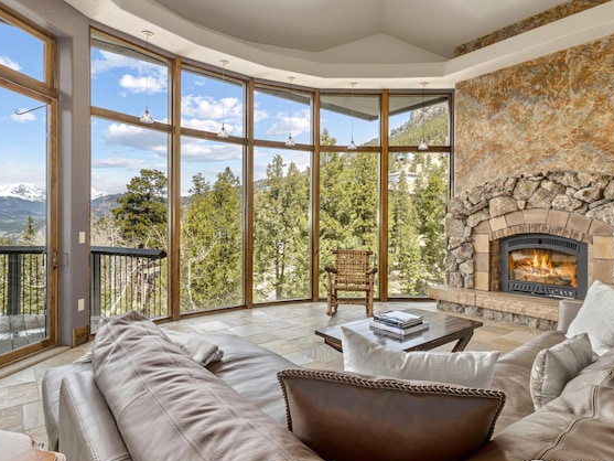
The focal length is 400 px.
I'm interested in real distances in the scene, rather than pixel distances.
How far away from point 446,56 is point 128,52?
4.23m

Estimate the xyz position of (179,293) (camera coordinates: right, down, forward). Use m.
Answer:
(-1.53, 0.76, 4.70)

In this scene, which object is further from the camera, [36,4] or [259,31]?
[259,31]

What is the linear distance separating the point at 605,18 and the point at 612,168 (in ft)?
4.81

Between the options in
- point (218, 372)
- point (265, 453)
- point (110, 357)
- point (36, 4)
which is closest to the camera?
point (265, 453)

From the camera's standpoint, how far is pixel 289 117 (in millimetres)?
5722

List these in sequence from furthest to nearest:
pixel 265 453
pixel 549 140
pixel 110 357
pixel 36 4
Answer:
1. pixel 549 140
2. pixel 36 4
3. pixel 110 357
4. pixel 265 453

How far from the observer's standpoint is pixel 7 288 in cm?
324

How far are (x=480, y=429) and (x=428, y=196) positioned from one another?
5.44 metres

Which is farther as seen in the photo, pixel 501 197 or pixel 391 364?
pixel 501 197

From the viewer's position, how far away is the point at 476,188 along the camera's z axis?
539 centimetres

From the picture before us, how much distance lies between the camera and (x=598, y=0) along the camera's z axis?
425 cm

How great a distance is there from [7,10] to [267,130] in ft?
9.95

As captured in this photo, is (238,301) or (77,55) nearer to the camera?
(77,55)

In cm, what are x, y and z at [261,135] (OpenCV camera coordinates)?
(-63, -132, 550)

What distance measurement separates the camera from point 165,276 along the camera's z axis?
4.63 m

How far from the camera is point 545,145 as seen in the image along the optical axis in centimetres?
472

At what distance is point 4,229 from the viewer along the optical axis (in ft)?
10.5

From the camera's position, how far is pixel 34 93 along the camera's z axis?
3.42m

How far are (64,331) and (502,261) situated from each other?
5.16m

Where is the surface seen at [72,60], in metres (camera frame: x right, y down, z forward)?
(-2.15, -1.56, 3.62)

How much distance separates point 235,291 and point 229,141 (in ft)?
6.52

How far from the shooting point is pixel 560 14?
4539 mm
